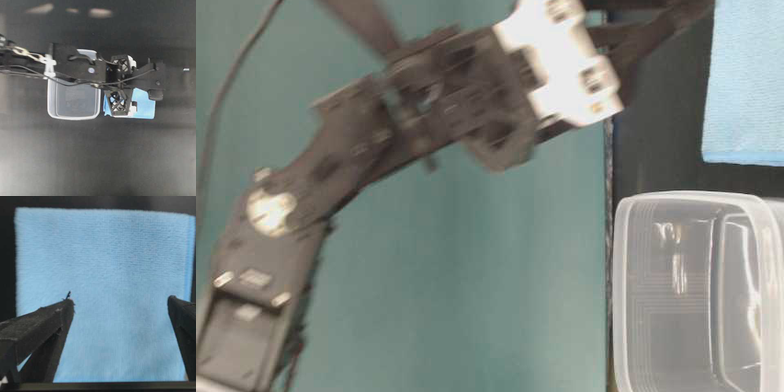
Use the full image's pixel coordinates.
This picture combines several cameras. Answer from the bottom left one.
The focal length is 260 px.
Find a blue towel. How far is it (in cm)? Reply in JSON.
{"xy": [119, 257], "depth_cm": 22.1}
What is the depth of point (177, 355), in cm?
22.5
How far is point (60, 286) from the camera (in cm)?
22.4
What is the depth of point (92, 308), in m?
0.224
